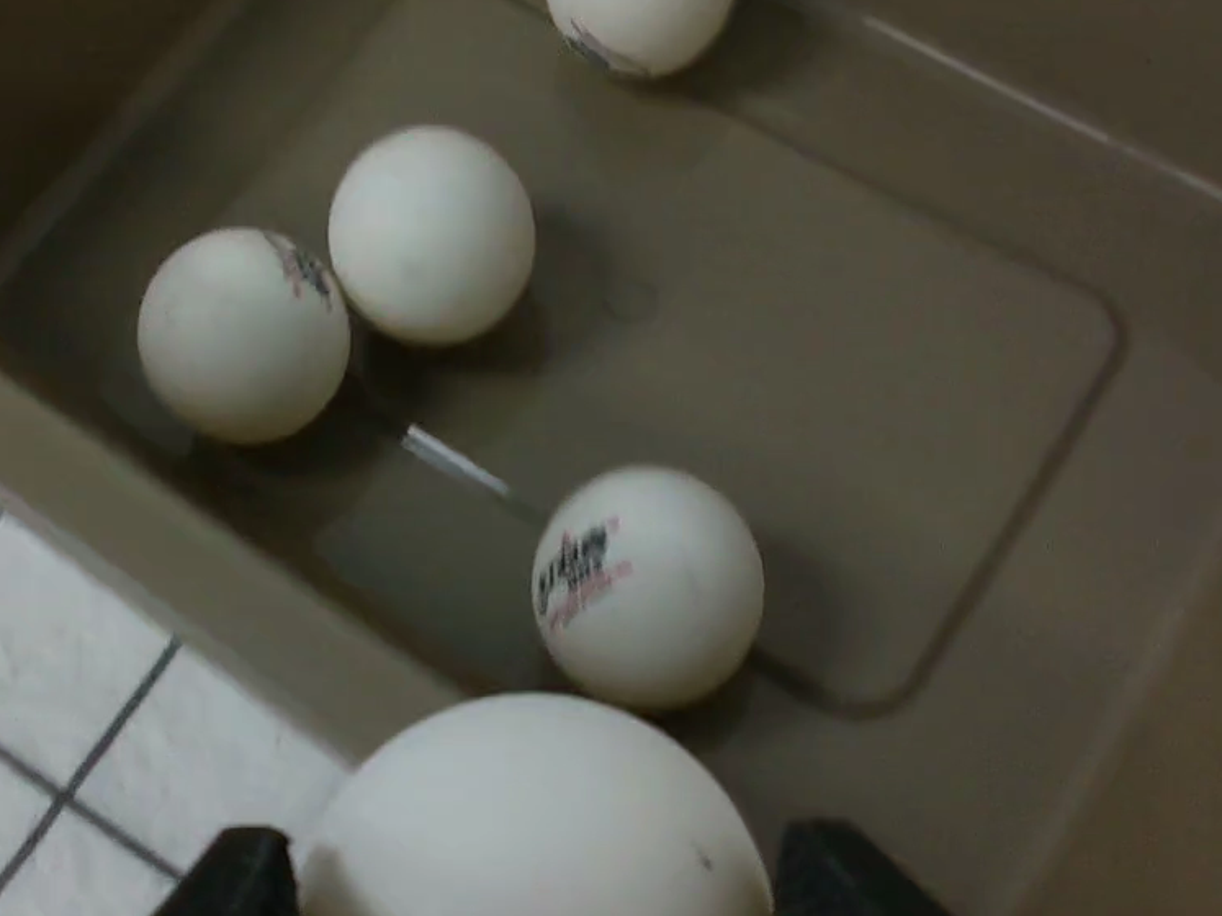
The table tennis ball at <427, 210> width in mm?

About 39 mm across.

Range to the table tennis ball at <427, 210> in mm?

The table tennis ball at <427, 210> sits about 274 mm away.

